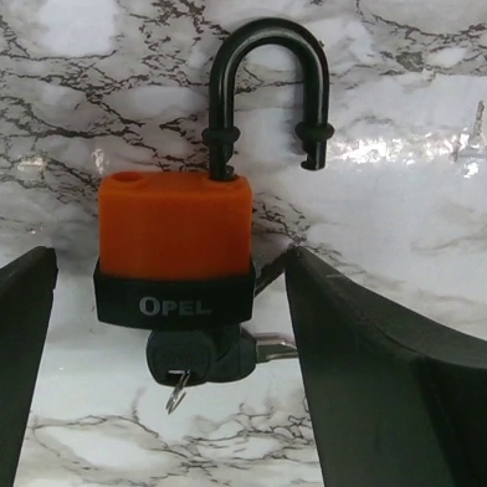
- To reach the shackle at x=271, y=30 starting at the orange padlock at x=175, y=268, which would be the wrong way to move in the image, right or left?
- left
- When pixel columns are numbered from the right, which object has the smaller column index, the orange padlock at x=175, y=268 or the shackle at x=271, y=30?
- the shackle
